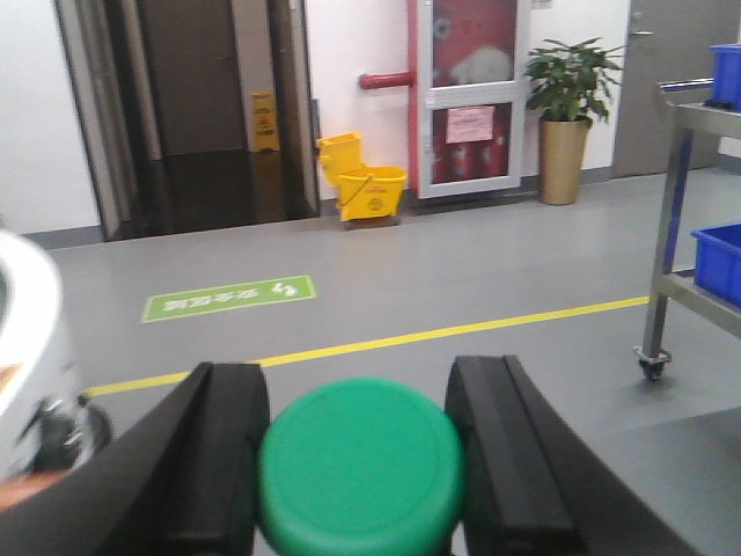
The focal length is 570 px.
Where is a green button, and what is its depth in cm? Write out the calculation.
Location: (361, 480)
Opposite edges: (259, 466), (462, 466)
Span in the image = 462 - 259 = 203 px
Physical span: about 3.2 cm
Distance = focal length * physical span / span in the image = 570 * 3.2 / 203 = 9.0 cm
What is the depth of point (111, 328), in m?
2.44
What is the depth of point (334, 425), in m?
0.10
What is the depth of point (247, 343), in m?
2.24
